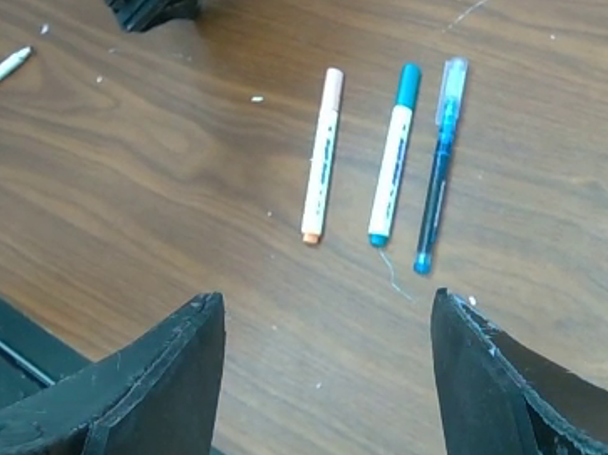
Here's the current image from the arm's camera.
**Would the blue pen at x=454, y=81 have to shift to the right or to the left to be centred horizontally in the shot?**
Left

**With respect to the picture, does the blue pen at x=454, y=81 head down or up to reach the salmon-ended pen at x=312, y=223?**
Down

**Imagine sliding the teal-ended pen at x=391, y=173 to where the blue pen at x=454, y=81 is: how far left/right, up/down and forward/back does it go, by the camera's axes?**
Right by 0.041 m / up by 0.060 m / forward by 0.001 m

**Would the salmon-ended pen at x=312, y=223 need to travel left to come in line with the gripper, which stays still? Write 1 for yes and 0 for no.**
0

